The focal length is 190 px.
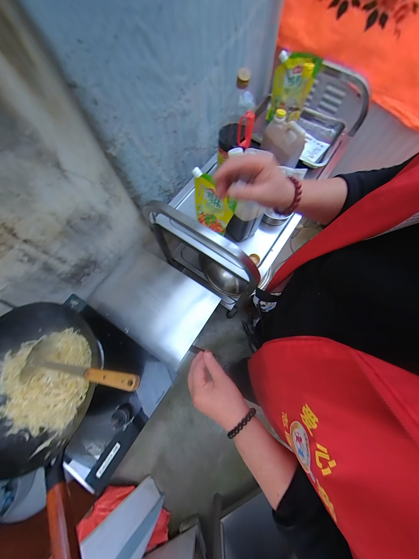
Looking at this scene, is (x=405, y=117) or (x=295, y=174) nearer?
(x=295, y=174)

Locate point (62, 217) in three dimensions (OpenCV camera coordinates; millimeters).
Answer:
(-413, -173, 530)

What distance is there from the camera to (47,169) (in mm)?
444

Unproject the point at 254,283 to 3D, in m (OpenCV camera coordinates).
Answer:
(0.129, 0.011, 0.548)

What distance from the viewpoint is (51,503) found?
317 millimetres

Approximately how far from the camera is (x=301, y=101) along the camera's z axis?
2.374ft

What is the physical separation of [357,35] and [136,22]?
0.80 m

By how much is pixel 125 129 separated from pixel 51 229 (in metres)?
0.34

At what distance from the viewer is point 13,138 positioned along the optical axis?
374 mm

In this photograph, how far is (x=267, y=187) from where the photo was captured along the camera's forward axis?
10.88 inches

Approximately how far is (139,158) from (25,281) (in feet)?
1.62

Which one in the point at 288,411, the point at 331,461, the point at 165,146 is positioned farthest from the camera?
the point at 165,146

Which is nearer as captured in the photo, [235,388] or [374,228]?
[374,228]

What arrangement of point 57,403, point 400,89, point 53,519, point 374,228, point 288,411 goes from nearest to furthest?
1. point 374,228
2. point 288,411
3. point 53,519
4. point 57,403
5. point 400,89

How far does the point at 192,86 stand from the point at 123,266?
649 mm

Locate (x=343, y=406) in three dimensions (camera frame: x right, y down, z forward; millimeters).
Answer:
(110, 103, 155)

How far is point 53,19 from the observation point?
1.069 ft

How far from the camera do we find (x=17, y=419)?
0.44 metres

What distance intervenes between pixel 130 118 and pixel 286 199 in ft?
1.61

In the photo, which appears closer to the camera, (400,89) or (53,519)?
(53,519)

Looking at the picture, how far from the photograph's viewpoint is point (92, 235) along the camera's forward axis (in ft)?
2.10

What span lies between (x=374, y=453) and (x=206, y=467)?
4.317ft

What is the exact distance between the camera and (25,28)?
1.033 ft
